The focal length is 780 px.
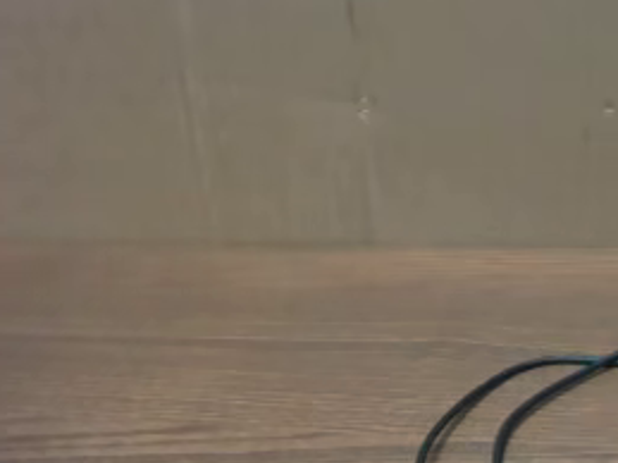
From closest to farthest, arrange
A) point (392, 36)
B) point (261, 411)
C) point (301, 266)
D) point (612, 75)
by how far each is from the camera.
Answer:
1. point (261, 411)
2. point (612, 75)
3. point (392, 36)
4. point (301, 266)

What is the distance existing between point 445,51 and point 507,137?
0.267 ft

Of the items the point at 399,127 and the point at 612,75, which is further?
the point at 399,127

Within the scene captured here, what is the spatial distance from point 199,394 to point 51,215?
34.0cm

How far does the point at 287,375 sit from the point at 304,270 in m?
0.156

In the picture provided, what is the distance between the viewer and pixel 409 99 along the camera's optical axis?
61.2 centimetres

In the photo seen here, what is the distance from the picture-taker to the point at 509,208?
0.616 meters

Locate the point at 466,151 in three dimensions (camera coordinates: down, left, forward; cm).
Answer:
(-6.4, -12.7, 61.1)

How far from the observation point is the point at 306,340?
0.529 m

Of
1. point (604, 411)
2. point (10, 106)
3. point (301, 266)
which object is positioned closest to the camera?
point (604, 411)

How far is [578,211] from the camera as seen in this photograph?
0.597 meters

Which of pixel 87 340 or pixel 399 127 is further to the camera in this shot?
pixel 399 127

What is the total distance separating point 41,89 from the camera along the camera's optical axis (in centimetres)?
71.5

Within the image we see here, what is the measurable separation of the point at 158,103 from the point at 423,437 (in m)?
0.395

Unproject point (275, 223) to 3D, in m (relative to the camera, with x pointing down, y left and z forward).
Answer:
(-0.007, 0.025, 0.691)

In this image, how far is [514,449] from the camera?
0.387 meters

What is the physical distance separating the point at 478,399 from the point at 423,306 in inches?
4.84

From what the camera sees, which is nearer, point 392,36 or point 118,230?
point 392,36

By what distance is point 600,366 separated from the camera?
0.442 metres

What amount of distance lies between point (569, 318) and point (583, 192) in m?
0.132

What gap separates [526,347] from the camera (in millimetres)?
477

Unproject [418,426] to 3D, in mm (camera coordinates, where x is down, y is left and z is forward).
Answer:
(108, -61, 421)

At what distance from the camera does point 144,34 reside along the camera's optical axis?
0.666 m
